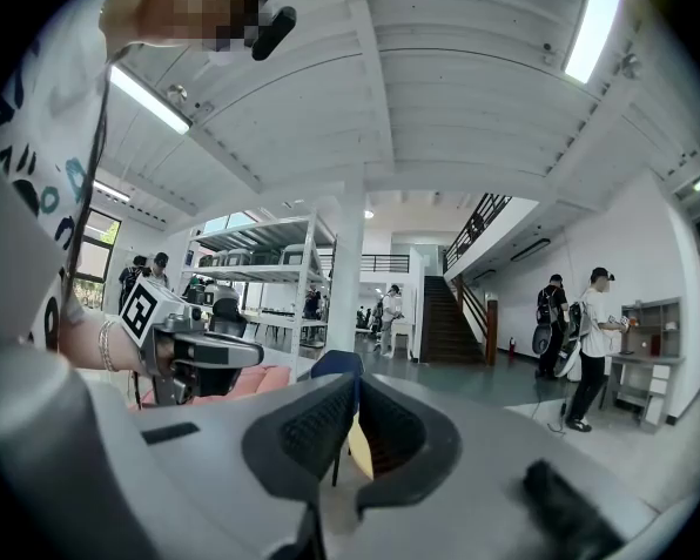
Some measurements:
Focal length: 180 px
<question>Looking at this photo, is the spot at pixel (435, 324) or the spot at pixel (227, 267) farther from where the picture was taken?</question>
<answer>the spot at pixel (435, 324)</answer>
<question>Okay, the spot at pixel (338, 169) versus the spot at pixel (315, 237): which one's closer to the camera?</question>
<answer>the spot at pixel (315, 237)</answer>
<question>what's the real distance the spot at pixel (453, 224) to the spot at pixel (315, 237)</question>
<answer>750 cm</answer>
